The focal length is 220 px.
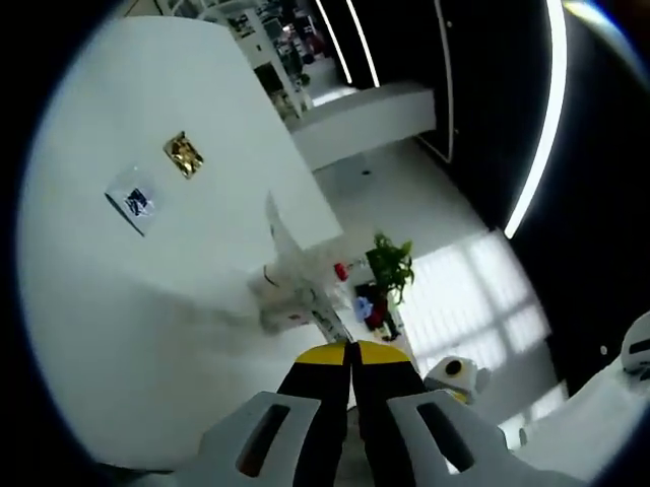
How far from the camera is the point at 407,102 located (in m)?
2.296

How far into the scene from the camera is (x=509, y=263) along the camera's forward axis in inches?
85.15

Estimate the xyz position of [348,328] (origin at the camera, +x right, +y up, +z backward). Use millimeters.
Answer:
(11, -267, -708)

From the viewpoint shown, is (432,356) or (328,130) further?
(328,130)

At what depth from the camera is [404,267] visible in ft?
3.738

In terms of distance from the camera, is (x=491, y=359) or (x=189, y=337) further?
(x=491, y=359)

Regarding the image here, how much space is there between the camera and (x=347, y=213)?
309.9 centimetres

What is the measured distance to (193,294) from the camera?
0.577 ft

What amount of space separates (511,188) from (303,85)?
483.8cm

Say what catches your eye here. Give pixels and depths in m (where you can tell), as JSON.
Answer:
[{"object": "gold sachet", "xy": [184, 154], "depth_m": 0.210}, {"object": "small white-and-blue sachet", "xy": [135, 201]}]

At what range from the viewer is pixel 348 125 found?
8.090 ft

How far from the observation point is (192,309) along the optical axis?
0.168 metres

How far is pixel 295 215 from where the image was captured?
62.7 cm

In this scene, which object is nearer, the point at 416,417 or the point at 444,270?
the point at 416,417

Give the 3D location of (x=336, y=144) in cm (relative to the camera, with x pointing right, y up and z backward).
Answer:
(-12.3, 144.7, -269.4)

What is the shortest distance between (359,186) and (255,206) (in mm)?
3030

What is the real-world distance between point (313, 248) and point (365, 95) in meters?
3.004

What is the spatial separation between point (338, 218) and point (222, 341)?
2.973 m
